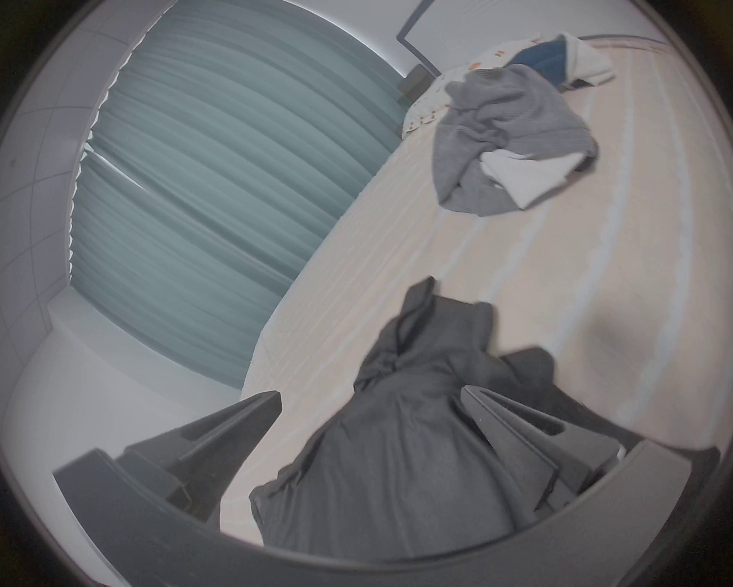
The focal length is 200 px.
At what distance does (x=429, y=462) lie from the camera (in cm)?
12.2

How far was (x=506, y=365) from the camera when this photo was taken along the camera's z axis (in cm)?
11.3

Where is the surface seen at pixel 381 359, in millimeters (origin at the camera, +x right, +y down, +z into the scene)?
(17, 70, 207)

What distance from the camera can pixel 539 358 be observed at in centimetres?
9.6

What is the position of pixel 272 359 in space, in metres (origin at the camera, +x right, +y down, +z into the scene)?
(-0.348, 0.243, 0.675)

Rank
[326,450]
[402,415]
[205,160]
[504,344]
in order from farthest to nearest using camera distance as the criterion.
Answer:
[205,160]
[326,450]
[402,415]
[504,344]

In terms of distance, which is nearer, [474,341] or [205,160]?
[474,341]

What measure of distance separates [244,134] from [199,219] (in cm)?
65.9

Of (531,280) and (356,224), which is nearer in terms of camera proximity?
(531,280)

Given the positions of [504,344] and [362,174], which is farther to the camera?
[362,174]

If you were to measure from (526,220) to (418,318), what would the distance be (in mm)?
159

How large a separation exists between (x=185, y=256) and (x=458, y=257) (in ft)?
5.92

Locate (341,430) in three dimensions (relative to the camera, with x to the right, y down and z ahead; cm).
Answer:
(-2.9, 16.1, 20.4)

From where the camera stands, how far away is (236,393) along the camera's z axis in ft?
6.26

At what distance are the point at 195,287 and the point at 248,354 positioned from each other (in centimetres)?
81.8

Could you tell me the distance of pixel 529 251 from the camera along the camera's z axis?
0.500ft

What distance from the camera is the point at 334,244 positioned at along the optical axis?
0.79 meters

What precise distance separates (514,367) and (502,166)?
211 millimetres

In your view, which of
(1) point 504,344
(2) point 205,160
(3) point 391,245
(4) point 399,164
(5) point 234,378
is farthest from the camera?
(5) point 234,378

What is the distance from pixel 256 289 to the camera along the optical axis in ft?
4.75

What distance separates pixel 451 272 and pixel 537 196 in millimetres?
128

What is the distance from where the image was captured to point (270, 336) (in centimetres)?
89.6

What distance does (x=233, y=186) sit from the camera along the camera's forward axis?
105.7 centimetres
